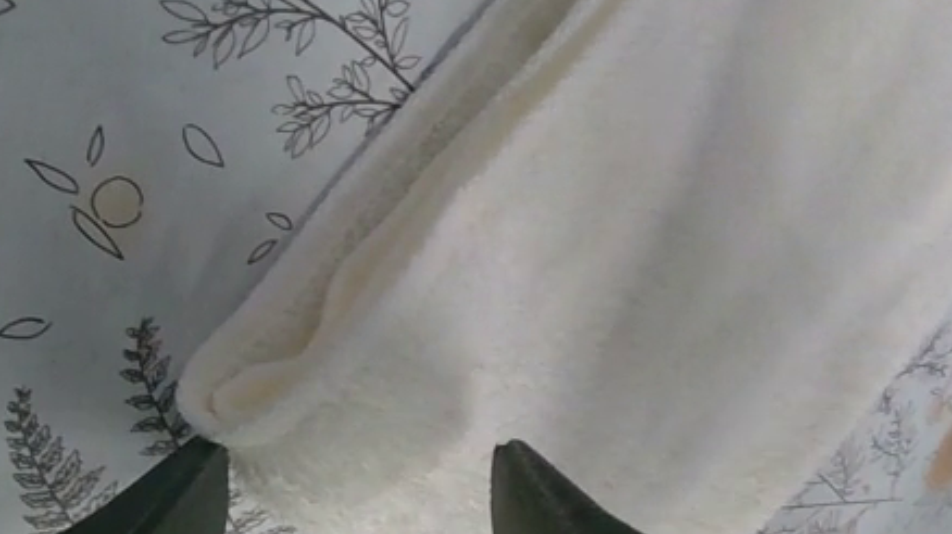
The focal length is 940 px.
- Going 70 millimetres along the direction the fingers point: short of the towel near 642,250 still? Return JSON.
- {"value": false}
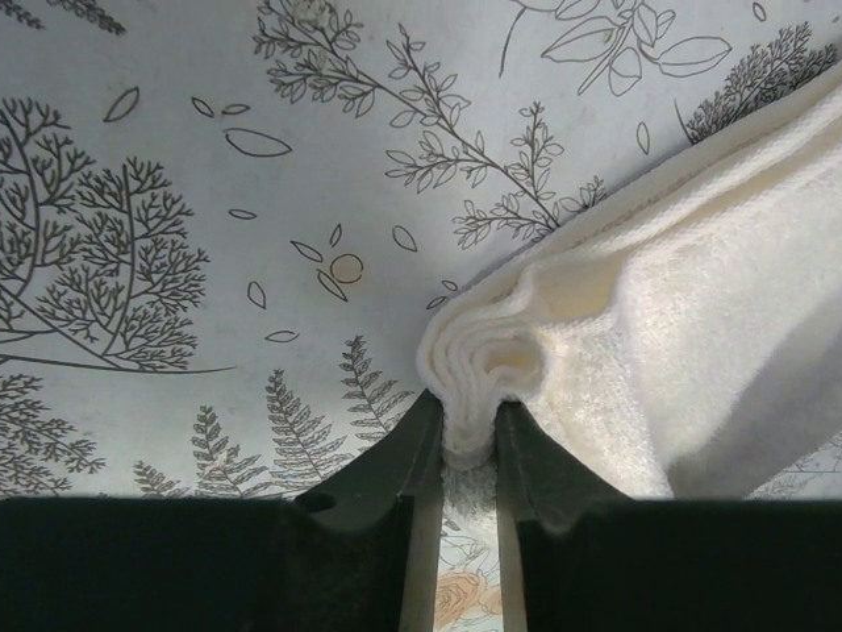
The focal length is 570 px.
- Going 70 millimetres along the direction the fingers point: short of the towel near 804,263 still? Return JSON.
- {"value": false}
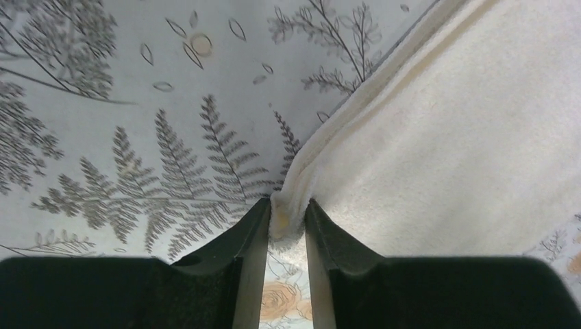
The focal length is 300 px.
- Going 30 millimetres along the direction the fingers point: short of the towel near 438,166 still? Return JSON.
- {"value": false}
